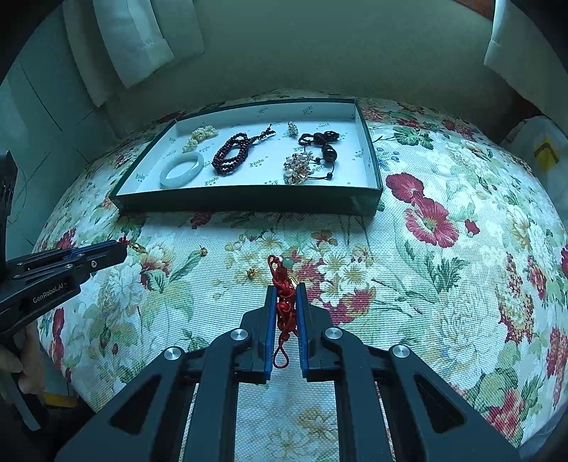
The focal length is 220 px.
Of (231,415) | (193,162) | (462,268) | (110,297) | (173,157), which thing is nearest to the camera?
(231,415)

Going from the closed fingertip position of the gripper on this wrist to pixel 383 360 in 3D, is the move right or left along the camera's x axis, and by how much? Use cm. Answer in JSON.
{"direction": "right", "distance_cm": 3.6}

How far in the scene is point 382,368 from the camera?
6.3 centimetres

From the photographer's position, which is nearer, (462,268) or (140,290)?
(462,268)

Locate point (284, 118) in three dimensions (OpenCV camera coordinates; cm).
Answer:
(-0.3, -19.4, 31.8)

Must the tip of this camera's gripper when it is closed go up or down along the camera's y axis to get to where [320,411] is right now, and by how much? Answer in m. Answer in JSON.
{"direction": "down", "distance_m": 0.078}

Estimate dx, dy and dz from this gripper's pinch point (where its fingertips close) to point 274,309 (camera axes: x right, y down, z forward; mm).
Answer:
(-7, -2, -29)

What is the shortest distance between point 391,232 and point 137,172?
13.85 inches

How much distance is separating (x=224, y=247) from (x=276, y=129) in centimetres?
21.0

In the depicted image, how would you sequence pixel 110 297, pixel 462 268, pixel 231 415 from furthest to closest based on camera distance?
1. pixel 110 297
2. pixel 462 268
3. pixel 231 415

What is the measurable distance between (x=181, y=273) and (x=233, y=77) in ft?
1.728

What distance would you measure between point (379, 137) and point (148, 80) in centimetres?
69.8

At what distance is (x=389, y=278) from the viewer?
0.513 ft

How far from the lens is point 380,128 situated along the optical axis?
0.283 metres

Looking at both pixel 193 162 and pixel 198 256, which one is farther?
pixel 193 162

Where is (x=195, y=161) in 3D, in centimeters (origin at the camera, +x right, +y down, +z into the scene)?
(-13.3, -11.1, 28.3)

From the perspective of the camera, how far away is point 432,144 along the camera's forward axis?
25.3cm

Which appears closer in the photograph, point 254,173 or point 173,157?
point 254,173

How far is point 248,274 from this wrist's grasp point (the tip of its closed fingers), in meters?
0.054

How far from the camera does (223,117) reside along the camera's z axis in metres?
0.327

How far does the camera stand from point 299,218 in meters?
0.201

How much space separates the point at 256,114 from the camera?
32.0cm

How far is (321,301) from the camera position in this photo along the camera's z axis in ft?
0.508

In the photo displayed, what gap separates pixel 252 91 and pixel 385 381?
1.989 ft

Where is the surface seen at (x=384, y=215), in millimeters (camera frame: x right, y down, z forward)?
(93, -21, 190)

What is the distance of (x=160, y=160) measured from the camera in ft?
1.015

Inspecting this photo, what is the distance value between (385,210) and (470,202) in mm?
124
